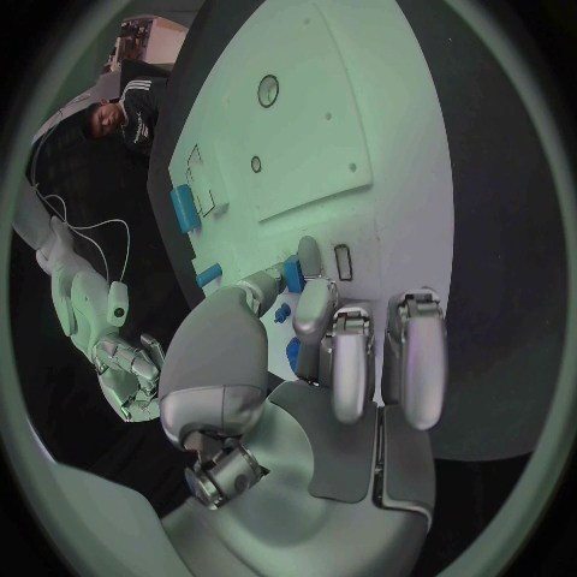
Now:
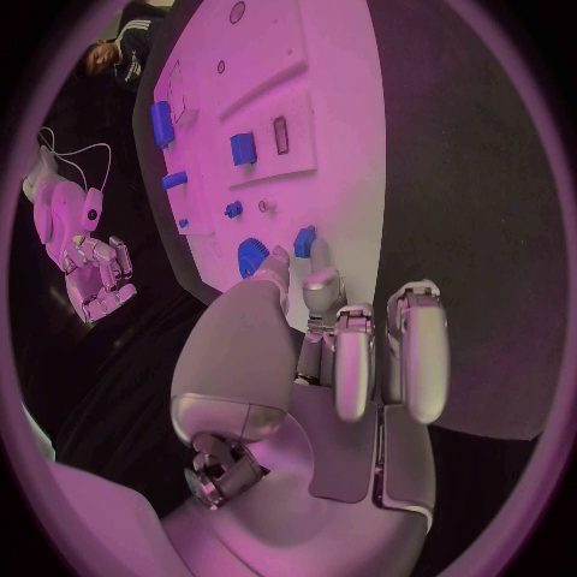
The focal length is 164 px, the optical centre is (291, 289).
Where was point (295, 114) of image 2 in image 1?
[361, 246]
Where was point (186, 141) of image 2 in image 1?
[216, 230]
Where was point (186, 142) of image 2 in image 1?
[216, 232]
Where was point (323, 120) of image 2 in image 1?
[391, 250]
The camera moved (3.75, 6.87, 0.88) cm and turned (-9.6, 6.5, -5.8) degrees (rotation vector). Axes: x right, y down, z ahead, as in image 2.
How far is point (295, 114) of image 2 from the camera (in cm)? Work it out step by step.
Match in image 1: (361, 246)
Lens distortion: too large to triangulate
Depth by eye ≈ 9.9 cm
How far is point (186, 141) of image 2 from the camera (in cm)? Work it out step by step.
Match in image 1: (216, 230)
Lens distortion: too large to triangulate
Depth by eye ≈ 18.2 cm
